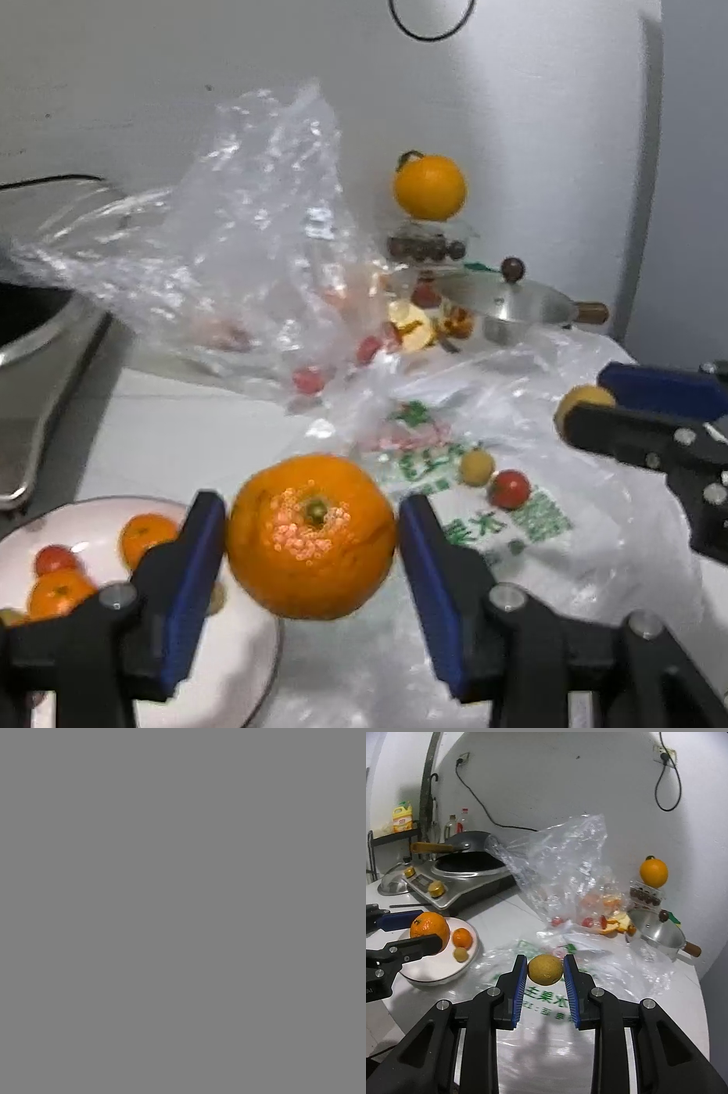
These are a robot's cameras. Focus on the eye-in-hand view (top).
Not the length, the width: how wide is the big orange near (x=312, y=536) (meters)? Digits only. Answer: 0.042
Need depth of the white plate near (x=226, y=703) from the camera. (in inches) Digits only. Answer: 7.1
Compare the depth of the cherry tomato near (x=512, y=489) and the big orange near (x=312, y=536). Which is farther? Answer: cherry tomato
